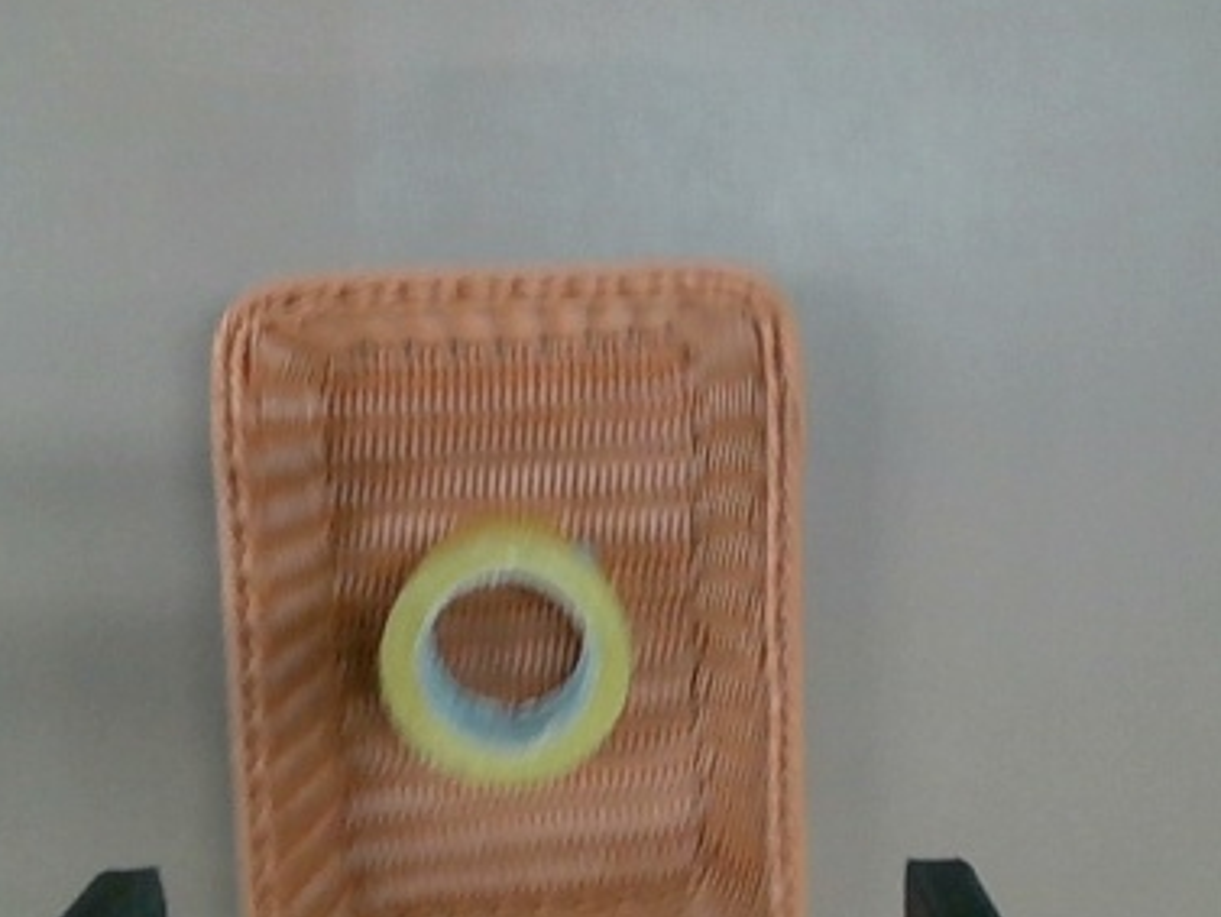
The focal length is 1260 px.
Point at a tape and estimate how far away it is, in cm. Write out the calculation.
Position in the image: (487, 740)
Edges: (505, 523), (505, 782)
Apparent span = 782 - 523 = 259 px
Real span ≈ 11.6 cm
Distance from the camera = focal length · real span / apparent span = 1260 · 11.6 / 259 = 56.4 cm
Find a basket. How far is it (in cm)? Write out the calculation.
Position in the image: (616, 406)
Edges: (231, 666), (797, 650)
Apparent span = √((797 - 231)² + (666 - 650)²) = 566 px
Real span ≈ 23.7 cm
Distance from the camera = focal length · real span / apparent span = 1260 · 23.7 / 566 = 52.8 cm
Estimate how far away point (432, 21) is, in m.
0.551
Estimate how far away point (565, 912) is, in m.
0.597
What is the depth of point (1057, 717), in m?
0.606
